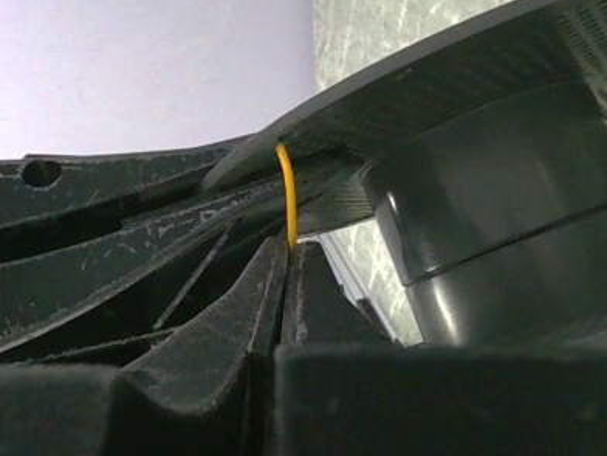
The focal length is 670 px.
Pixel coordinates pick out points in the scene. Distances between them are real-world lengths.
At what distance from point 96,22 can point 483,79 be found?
0.615 meters

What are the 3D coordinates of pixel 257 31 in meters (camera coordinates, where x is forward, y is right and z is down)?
(0.742, -0.051, -0.220)

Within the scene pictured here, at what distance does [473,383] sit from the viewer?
33mm

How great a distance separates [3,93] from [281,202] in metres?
0.628

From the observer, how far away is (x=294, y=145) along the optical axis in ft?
0.551

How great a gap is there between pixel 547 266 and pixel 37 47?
25.41 inches

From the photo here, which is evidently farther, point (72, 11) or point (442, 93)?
point (72, 11)

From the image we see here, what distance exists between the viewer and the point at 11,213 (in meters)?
0.164

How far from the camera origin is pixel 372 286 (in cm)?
72.0

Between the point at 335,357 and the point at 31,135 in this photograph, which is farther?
the point at 31,135

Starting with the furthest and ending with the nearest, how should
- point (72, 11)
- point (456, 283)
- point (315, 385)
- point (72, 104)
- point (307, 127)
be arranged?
point (72, 104), point (72, 11), point (456, 283), point (307, 127), point (315, 385)

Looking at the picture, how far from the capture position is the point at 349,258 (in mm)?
778

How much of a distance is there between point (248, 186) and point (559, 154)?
0.272ft

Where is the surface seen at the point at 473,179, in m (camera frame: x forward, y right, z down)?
(0.181, 0.046, -0.013)

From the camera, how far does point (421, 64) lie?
0.147 meters

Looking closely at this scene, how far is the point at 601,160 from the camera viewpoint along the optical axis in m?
0.179

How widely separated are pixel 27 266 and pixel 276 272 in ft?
0.249

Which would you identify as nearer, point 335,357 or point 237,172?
point 335,357

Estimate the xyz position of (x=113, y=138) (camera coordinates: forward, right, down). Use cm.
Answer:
(76.7, -21.6, -10.2)

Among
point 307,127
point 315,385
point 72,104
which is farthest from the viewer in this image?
point 72,104

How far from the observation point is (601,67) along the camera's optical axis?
0.177 meters

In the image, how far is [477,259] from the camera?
0.183 m

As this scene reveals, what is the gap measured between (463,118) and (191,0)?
1.927 feet
